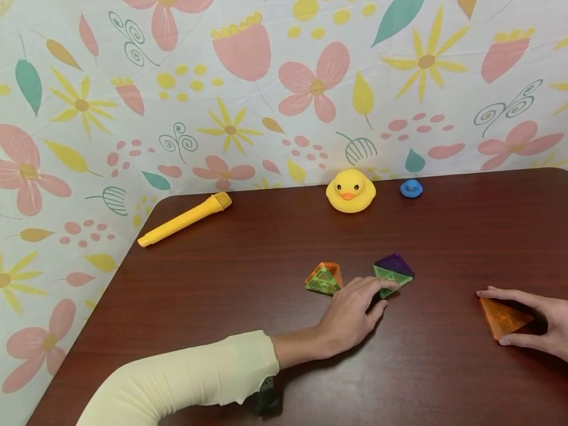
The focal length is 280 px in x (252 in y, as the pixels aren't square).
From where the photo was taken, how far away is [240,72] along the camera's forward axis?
0.462 m

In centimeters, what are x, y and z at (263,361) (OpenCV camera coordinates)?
(-2.6, 20.8, 35.7)

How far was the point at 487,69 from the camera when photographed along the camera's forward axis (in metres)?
0.408

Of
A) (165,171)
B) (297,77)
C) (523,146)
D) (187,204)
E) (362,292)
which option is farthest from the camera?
(187,204)

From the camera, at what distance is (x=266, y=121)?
540mm

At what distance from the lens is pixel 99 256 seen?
23.71 inches

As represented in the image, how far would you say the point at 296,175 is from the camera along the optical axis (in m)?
0.683

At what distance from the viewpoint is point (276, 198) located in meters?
0.725

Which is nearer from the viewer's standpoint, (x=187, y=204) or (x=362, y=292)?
(x=362, y=292)

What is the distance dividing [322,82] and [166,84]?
0.892 ft

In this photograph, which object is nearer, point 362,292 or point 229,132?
point 362,292

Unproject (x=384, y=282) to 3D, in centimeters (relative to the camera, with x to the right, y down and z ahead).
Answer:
(16.1, 12.2, 43.8)

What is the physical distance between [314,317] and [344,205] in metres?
0.258

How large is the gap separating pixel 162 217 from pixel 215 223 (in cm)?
16.8

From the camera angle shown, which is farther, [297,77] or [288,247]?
[288,247]

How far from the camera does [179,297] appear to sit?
1.839 ft

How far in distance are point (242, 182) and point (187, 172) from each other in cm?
13.8

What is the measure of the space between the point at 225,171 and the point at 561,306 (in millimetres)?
652

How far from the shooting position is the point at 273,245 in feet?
1.978

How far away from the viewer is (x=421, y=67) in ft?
1.399

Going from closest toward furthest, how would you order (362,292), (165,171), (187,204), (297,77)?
(362,292) → (297,77) → (165,171) → (187,204)

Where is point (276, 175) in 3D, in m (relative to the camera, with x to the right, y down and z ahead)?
(-0.017, -0.101, 0.688)

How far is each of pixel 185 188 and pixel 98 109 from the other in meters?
0.267
